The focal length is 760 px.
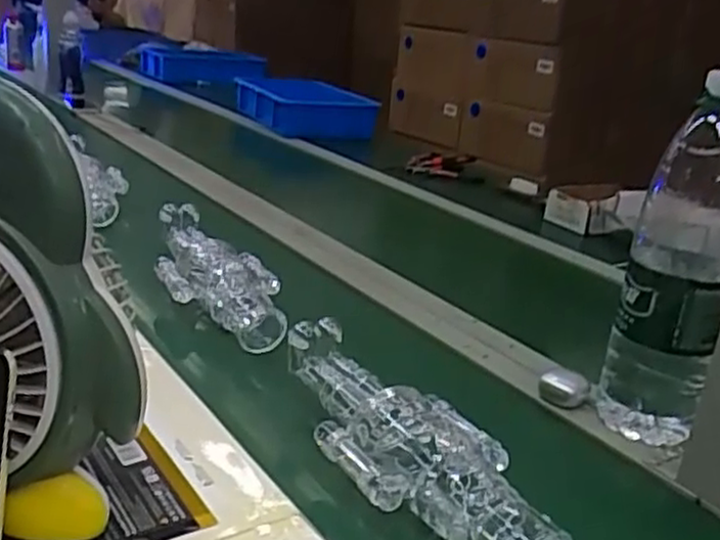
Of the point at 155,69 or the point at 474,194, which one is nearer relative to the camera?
the point at 474,194

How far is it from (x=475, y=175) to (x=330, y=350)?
949mm

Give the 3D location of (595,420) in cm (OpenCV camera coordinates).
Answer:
(22.1, 14.2, 72.5)

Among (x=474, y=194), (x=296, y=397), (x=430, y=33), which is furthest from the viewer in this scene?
(x=430, y=33)

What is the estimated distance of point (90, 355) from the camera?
475mm

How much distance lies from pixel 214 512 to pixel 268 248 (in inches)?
23.73

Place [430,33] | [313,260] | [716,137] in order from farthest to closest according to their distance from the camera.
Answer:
1. [430,33]
2. [313,260]
3. [716,137]

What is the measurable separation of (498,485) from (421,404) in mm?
91

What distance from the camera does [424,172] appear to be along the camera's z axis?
1.561 m

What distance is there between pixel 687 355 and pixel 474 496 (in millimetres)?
250

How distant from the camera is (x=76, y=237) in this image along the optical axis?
449 millimetres

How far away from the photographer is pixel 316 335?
0.685 m

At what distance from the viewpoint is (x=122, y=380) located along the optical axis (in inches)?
19.13

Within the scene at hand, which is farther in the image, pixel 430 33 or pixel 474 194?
pixel 430 33

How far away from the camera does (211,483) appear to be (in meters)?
0.565

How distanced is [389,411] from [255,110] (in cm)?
150.2

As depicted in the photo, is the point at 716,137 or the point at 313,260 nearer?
the point at 716,137

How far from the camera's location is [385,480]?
0.549 m

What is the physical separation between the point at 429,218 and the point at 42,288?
98.2 centimetres

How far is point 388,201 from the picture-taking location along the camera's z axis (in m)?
1.396

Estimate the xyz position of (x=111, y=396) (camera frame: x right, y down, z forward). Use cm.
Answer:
(-16.1, 8.2, 48.4)

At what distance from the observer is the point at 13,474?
1.535 feet

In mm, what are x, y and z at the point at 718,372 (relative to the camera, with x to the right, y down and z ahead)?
(276, 79, 602)
